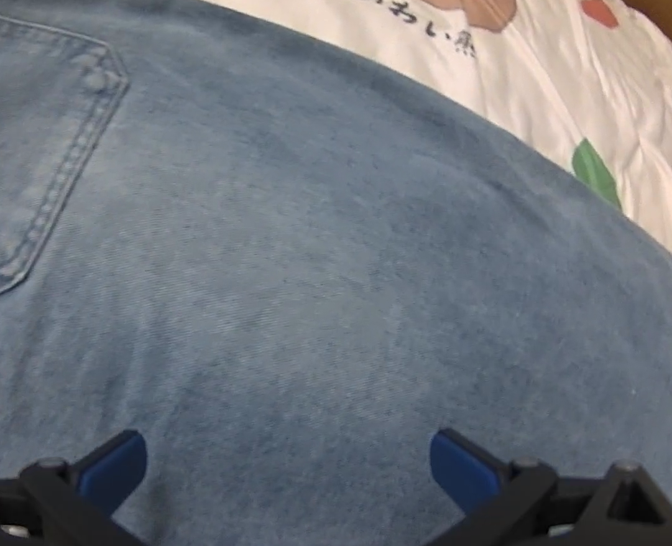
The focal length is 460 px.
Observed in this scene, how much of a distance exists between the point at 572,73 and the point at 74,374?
45.1 cm

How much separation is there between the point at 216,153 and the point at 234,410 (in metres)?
0.122

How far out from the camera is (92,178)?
191 mm

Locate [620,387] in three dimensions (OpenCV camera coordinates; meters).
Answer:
(0.200, 0.072, 0.270)

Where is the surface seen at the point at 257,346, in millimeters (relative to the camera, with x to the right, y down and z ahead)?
(-34, 32, 196)

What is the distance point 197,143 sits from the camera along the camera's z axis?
21.3 centimetres

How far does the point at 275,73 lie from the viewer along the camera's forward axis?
9.47 inches

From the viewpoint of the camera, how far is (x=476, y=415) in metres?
0.224

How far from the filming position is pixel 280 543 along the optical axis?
0.175 m

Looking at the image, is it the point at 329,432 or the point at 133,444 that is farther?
the point at 329,432

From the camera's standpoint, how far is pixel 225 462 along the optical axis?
0.178 m

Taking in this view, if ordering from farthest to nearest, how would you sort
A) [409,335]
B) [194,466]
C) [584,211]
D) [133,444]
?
[584,211] > [409,335] > [194,466] > [133,444]

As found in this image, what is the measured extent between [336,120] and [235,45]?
73 millimetres

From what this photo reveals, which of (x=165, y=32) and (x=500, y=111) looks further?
(x=500, y=111)

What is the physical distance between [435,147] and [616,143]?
0.756 ft

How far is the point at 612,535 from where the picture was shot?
0.059 metres

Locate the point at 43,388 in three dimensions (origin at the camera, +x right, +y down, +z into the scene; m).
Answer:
(-0.120, 0.045, 0.158)

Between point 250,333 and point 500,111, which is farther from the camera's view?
point 500,111

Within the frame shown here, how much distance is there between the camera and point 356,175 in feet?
0.782

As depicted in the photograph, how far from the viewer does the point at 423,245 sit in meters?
0.241

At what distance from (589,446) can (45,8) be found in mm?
417

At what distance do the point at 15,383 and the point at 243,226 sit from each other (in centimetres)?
12.4

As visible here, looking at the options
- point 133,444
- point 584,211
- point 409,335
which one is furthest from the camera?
point 584,211
